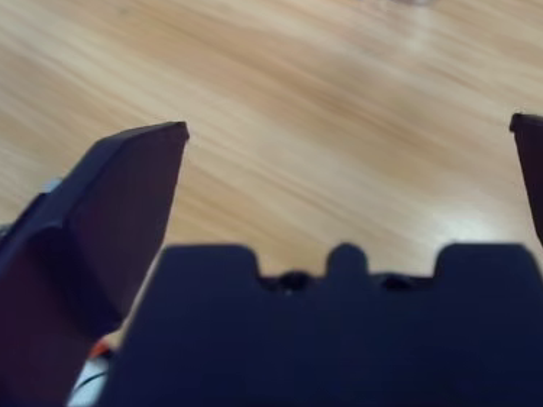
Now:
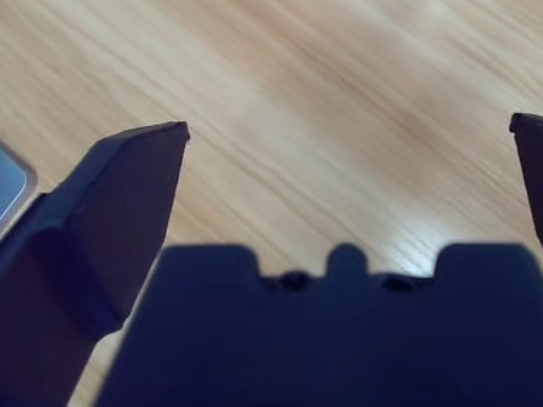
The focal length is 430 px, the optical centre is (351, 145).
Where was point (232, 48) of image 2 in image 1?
[267, 107]
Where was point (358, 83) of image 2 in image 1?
[365, 114]
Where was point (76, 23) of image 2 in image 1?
[150, 111]
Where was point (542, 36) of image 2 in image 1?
[498, 50]
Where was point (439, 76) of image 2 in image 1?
[424, 96]
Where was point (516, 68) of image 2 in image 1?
[482, 79]
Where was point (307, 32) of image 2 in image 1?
[319, 83]
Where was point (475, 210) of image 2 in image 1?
[471, 193]
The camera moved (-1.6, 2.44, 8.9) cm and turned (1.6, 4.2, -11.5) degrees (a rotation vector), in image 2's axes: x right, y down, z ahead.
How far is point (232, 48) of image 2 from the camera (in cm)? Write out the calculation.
In image 1: (267, 107)
Lens distortion: small
Without the rotation = (267, 107) rotated by (-1.6, -4.2, 11.5) degrees = (242, 99)
Parallax in y = 99 − 48 = 51 px
Pixels from centre = 99 − 145 = -46 px
Depth = (focal length × move down − pixels from centre × move ahead) ÷ parallax = (430 × 2.44 − (-46) × 8.9) ÷ 51 = (1049.2 − (-409.4)) ÷ 51 = 1458.6 ÷ 51 = 28.6 cm
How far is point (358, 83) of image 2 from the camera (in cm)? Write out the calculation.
In image 1: (365, 114)
Lens distortion: small
Without the rotation = (365, 114) rotated by (-1.6, -4.2, 11.5) degrees = (338, 126)
Parallax in y = 126 − 83 = 43 px
Pixels from centre = 126 − 145 = -19 px
Depth = (focal length × move down − pixels from centre × move ahead) ÷ parallax = (430 × 2.44 − (-19) × 8.9) ÷ 43 = (1049.2 − (-169.1)) ÷ 43 = 1218.3 ÷ 43 = 28.3 cm
